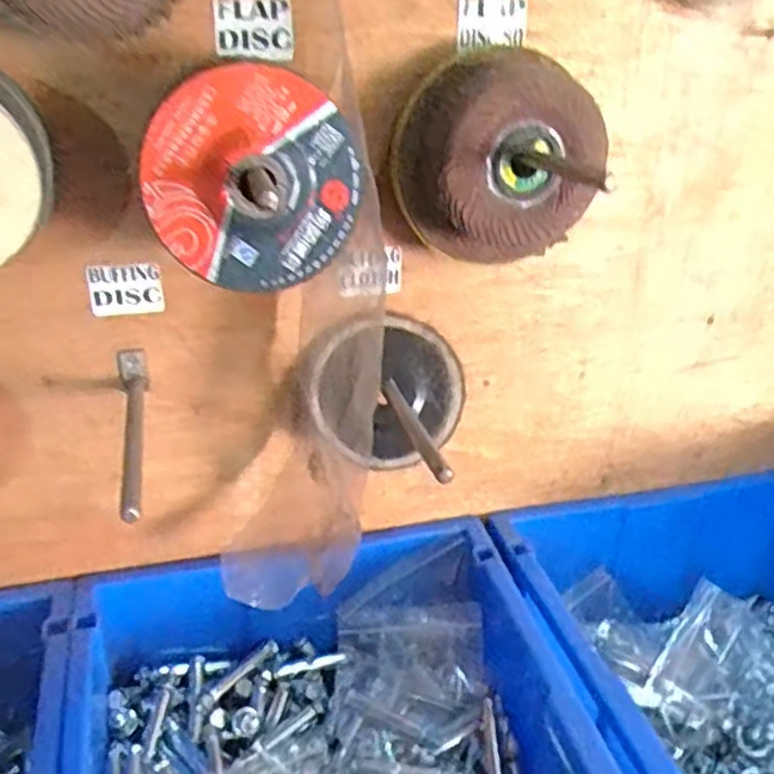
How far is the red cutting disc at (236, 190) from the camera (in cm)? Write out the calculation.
Edge pixels: (250, 61), (250, 292)
True span: about 10.3 cm
Span in the image = 292 - 61 = 231 px
Focal length: about 790 px
Distance = focal length * true span / span in the image = 790 * 10.3 / 231 = 35.2 cm
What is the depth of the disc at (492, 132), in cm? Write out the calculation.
Edge pixels: (390, 148), (609, 148)
True span: about 12.0 cm
Span in the image = 609 - 390 = 219 px
Distance = focal length * true span / span in the image = 790 * 12.0 / 219 = 43.3 cm
